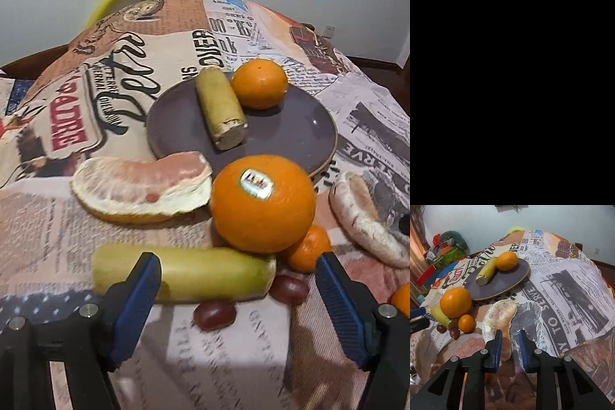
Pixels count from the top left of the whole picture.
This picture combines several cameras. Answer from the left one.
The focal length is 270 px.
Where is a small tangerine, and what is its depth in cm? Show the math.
Position in the image: (308, 249)
Opposite edges: (291, 269), (327, 233)
Span in the image = sqrt((327 - 291)**2 + (269 - 233)**2) = 51 px
Physical span ~ 3.5 cm
Distance = focal length * physical span / span in the image = 270 * 3.5 / 51 = 18.5 cm
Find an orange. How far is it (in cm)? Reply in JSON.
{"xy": [260, 83], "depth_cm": 27.3}
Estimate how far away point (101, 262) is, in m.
0.14
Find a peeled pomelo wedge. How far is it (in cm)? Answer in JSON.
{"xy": [142, 192], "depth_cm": 18.5}
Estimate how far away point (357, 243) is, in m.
0.20
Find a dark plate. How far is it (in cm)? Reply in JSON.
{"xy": [283, 133], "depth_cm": 28.1}
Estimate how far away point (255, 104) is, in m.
0.29
